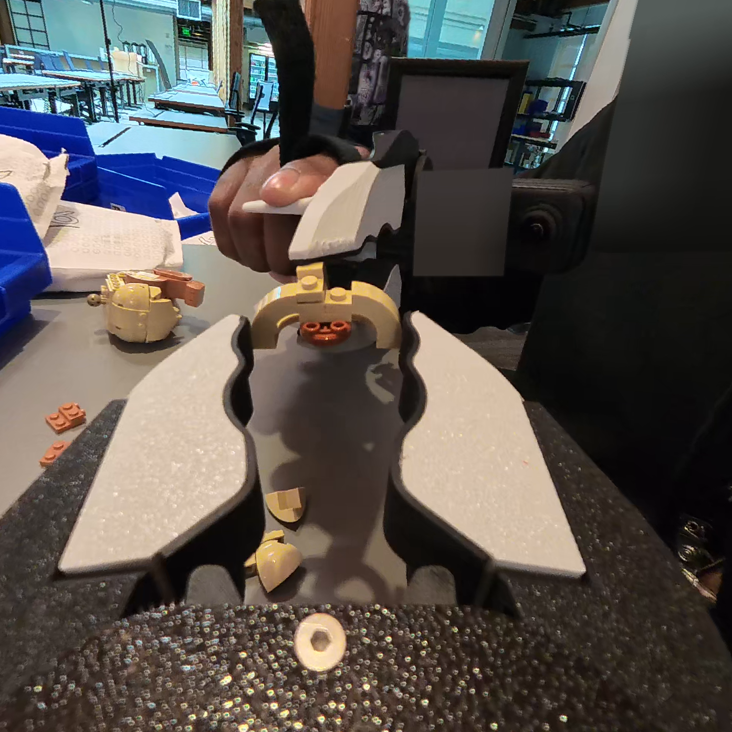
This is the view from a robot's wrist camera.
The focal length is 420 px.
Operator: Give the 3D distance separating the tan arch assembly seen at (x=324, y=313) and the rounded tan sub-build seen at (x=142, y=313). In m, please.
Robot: The distance is about 0.235 meters.
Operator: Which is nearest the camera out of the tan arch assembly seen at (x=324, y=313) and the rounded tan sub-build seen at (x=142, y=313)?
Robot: Should be the tan arch assembly.
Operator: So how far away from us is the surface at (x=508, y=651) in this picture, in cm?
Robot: Around 5.1 centimeters.
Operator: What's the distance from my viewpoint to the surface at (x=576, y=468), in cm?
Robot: About 8.1 centimeters.
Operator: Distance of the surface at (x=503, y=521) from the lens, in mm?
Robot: Around 70 millimeters.
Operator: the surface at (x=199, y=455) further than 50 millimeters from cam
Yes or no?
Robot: Yes.
